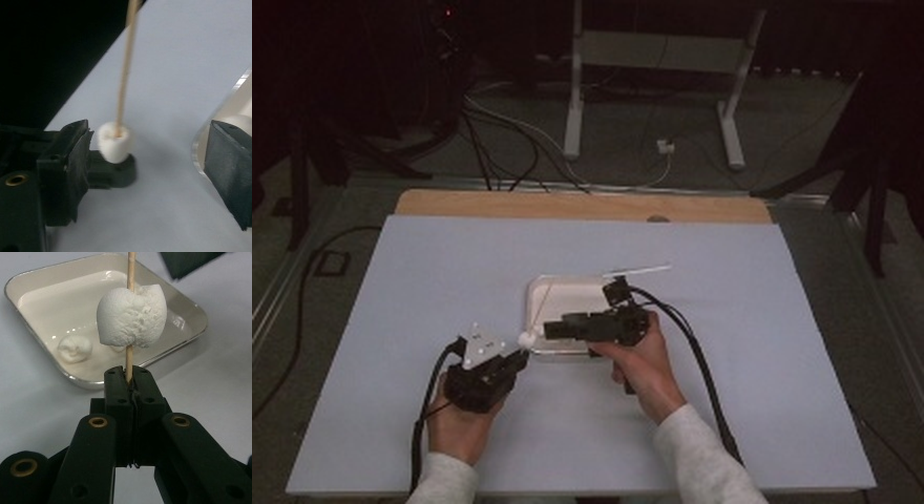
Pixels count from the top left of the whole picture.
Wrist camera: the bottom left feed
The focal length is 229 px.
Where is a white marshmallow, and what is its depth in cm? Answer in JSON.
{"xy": [132, 315], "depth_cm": 10.0}
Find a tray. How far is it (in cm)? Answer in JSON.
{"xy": [39, 283], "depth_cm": 23.5}
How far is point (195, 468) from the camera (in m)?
0.053
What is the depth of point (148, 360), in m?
0.184
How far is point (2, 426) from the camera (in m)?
0.150
